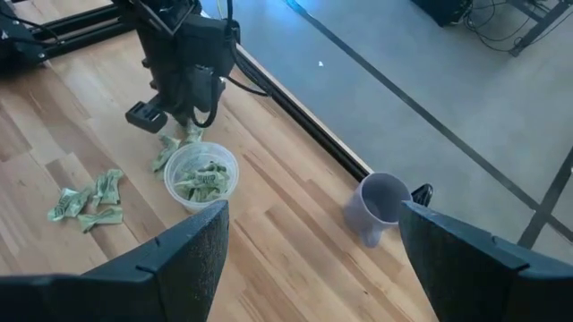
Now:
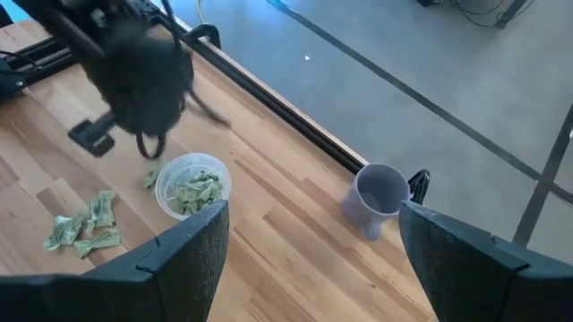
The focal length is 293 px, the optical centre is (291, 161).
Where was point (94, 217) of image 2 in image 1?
[100, 194]
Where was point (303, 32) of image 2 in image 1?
[319, 38]
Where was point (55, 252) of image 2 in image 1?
[59, 223]
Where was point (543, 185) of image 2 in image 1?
[541, 216]
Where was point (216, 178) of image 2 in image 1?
[224, 169]
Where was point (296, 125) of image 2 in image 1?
[307, 127]
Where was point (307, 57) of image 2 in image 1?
[321, 63]
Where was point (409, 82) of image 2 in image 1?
[418, 99]
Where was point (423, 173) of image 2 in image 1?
[426, 187]
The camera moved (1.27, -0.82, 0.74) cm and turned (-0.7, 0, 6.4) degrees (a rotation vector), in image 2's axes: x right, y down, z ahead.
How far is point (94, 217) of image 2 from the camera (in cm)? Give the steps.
Match in image 1: (100, 194)
Lens distortion: small
With the camera's turn undone = (100, 194) rotated by (0.7, 0, -6.4) degrees = (105, 211)
Disparity in x = 105 − 94 = 11 px
Pixels from centre = 105 − 291 = -186 px
Depth = (focal length × move right − pixels from centre × move ahead) / disparity = (293 × 1.27 − (-186) × 0.74) / 11 = (372.11 − (-137.64)) / 11 = 509.75 / 11 = 46.3 cm
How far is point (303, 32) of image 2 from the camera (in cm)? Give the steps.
Match in image 1: (319, 38)
Lens distortion: small
With the camera's turn undone = (319, 38) rotated by (0.7, 0, -6.4) degrees = (305, 31)
Disparity in x = 305 − 303 = 2 px, too small to triangulate
Depth ≈ 205.5 cm
